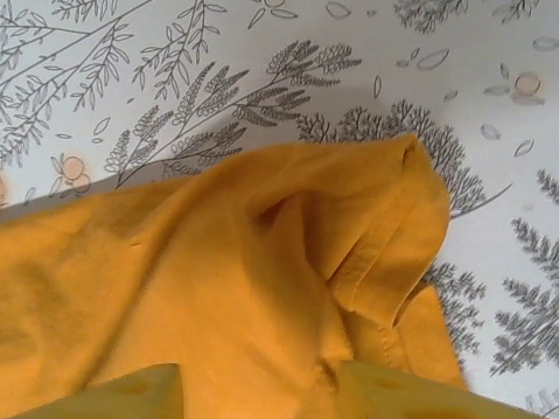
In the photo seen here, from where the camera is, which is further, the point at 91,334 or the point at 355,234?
the point at 91,334

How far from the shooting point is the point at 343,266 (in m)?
0.15

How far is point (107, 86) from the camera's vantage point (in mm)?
183

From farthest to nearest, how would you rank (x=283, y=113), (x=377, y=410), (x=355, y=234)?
(x=283, y=113), (x=355, y=234), (x=377, y=410)

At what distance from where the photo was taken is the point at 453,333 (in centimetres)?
16.5

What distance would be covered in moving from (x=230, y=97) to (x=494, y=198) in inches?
4.02

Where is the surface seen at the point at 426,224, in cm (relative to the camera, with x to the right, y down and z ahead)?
(4.8, 0.5, 15.3)

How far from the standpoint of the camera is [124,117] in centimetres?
18.2

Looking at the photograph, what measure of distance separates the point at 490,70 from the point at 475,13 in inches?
0.81

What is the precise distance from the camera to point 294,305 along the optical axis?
14.7cm

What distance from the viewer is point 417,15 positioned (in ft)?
0.53

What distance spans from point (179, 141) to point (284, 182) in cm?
5.3

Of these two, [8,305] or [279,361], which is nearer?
[279,361]

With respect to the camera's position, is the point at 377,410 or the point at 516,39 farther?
the point at 516,39

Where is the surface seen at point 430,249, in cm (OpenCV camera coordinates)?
(5.1, 1.3, 15.7)

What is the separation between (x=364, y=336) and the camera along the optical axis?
161mm

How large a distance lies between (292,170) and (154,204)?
57mm

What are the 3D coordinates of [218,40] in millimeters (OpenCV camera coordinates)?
(-24, -65, 175)

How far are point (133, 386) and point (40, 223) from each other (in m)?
0.13

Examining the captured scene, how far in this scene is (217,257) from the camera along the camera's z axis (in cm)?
14.9

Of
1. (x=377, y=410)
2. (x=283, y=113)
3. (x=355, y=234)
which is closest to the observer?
(x=377, y=410)

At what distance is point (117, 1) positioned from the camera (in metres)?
0.18

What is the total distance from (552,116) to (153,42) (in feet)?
0.49
